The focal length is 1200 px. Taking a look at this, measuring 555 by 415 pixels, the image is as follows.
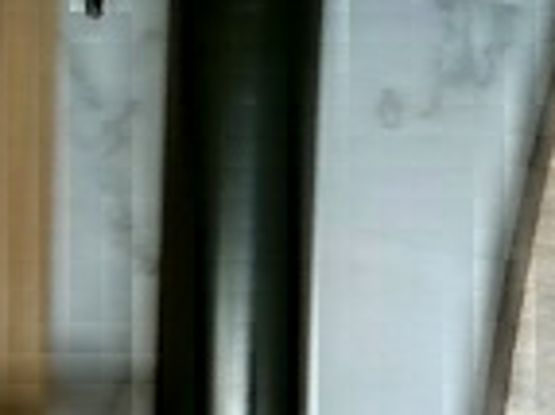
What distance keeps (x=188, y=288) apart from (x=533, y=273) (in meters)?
0.094

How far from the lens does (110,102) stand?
0.247 metres

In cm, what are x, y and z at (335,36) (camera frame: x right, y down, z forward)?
(1.2, -3.5, 24.7)

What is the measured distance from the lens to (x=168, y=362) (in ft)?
0.522

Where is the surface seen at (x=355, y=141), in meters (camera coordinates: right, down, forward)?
(0.016, -0.013, 0.247)

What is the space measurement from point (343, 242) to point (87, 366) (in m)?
0.059

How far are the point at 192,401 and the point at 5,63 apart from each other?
3.87 inches

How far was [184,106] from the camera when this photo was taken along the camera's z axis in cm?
15.8

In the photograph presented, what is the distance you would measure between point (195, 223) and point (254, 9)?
29 millimetres

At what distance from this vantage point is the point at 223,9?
0.514ft

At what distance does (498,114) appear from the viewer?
0.246m

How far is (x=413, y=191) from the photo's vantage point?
24.6 centimetres

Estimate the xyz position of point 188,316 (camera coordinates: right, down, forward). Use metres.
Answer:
(-0.012, 0.014, 0.157)

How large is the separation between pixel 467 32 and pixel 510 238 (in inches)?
1.66

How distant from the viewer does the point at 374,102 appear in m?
0.246

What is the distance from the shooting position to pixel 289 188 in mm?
160

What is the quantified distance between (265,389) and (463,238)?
0.324ft

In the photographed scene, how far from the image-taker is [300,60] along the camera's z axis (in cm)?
16.0
